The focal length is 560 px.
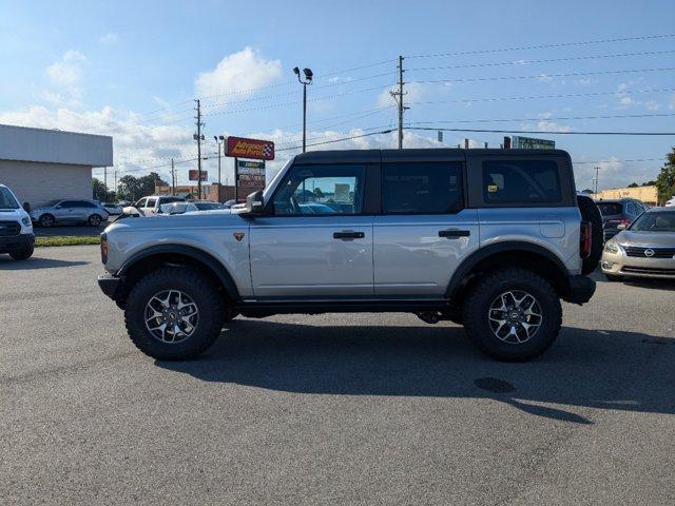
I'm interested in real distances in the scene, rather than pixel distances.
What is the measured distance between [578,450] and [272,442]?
1.94 m

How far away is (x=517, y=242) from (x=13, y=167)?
36244 millimetres

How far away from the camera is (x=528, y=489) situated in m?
3.05

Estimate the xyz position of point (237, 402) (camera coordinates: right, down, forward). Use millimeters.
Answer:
(-776, 1163, 4367)

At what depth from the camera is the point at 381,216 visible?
5430 mm

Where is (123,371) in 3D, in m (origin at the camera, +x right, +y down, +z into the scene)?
(-1.96, 1.09, 5.14)

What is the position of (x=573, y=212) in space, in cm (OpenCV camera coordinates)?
(228, -39, 543)

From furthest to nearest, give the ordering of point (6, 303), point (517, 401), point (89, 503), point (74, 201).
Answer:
point (74, 201)
point (6, 303)
point (517, 401)
point (89, 503)

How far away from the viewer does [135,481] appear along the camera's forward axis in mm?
3123

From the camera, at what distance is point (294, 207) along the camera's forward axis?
18.1 ft

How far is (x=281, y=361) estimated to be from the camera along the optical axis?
5512 mm

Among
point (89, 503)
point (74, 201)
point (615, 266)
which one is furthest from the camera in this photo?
point (74, 201)

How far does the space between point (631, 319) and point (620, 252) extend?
3.39 meters

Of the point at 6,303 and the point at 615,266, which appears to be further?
the point at 615,266

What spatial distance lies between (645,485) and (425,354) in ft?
9.07

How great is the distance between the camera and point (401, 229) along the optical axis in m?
5.36

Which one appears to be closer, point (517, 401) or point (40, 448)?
point (40, 448)

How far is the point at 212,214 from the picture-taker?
18.6 feet

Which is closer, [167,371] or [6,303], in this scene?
[167,371]

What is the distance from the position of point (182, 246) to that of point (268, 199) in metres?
0.94

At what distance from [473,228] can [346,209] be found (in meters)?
1.23

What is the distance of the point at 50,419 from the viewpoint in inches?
158

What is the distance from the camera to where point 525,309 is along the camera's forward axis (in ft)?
17.9
